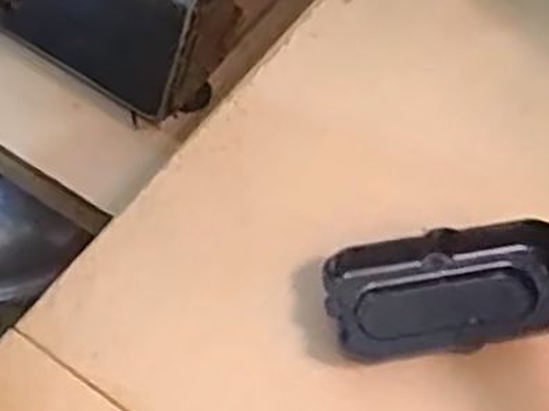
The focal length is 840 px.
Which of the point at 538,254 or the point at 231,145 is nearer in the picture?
the point at 538,254

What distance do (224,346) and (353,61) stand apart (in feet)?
0.582

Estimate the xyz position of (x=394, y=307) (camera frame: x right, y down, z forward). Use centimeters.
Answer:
(5.5, 4.7, 38.5)

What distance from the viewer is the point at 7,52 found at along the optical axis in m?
0.585

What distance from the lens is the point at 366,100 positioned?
0.447 metres

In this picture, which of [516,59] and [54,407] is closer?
[54,407]

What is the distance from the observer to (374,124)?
439 mm

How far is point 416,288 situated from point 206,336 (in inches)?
3.89

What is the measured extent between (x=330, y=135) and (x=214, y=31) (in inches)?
5.10

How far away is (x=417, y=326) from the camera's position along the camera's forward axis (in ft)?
1.243

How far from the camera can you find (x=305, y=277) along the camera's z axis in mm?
393

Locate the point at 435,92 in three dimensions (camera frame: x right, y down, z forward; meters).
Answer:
(0.087, -0.061, 0.451)

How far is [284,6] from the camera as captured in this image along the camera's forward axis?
0.629 metres

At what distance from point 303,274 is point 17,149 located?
25.2cm

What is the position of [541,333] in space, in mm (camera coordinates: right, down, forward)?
(117, 56, 367)

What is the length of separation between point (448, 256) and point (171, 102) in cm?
22.4

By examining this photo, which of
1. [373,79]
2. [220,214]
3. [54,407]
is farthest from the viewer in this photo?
[373,79]

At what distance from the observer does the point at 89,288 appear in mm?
387

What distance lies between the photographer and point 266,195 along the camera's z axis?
16.37 inches

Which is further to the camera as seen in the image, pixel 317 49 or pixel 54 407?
pixel 317 49

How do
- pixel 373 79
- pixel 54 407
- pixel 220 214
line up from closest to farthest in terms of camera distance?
pixel 54 407 < pixel 220 214 < pixel 373 79

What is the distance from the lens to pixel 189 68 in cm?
52.1

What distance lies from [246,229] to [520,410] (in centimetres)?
14.9
